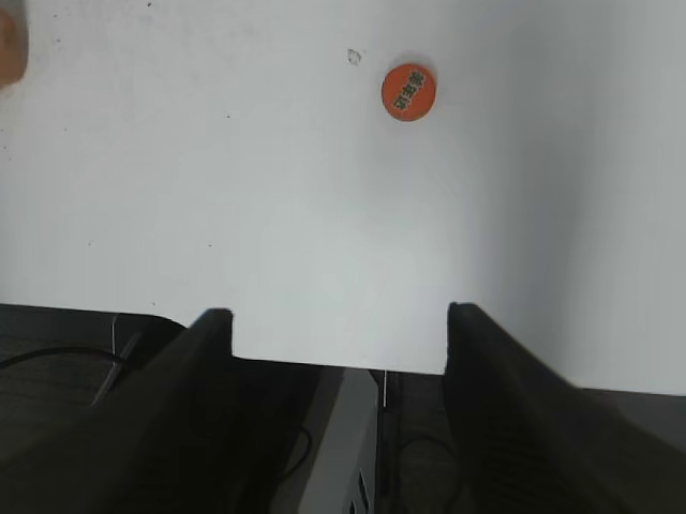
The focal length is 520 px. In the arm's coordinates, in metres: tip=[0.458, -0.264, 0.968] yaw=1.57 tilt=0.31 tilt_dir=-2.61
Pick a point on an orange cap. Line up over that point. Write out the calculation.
Orange cap: at (408, 90)
Spot straight below the gripper: (386, 232)
Offset right in the image ≈ 0.012 m
Offset up in the image ≈ 0.077 m
Image right, in the arm's axes = (cos(yaw), sin(yaw)) = (cos(1.57), sin(1.57)) = (0.001, 1.000)
Image up, in the arm's axes = (-sin(yaw), cos(yaw)) = (-1.000, 0.001)
Move = offset right · image right + offset up · image up = 0.012 · (0.001, 1.000) + 0.077 · (-1.000, 0.001) = (-0.077, 0.012) m
Goal = tip + move = (0.458, -0.264) + (-0.077, 0.012) = (0.381, -0.252) m
Length of the move = √((-0.077)² + 0.012²) = 0.078 m
Lined up to begin with (within 0.02 m)? 0.078 ≥ 0.02, so no
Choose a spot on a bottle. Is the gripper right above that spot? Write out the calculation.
Bottle: at (13, 58)
Spot straight below the gripper: (386, 232)
Offset right in the image ≈ -0.215 m
Offset up in the image ≈ 0.098 m
Image right, in the arm's axes = (cos(yaw), sin(yaw)) = (cos(1.57), sin(1.57)) = (0.001, 1.000)
Image up, in the arm's axes = (-sin(yaw), cos(yaw)) = (-1.000, 0.001)
Move = offset right · image right + offset up · image up = -0.215 · (0.001, 1.000) + 0.098 · (-1.000, 0.001) = (-0.098, -0.215) m
Goal = tip + move = (0.458, -0.264) + (-0.098, -0.215) = (0.360, -0.479) m
Length of the move = √((-0.098)² + (-0.215)²) = 0.236 m
Lined up (within 0.02 m)? 0.236 ≥ 0.02, so no
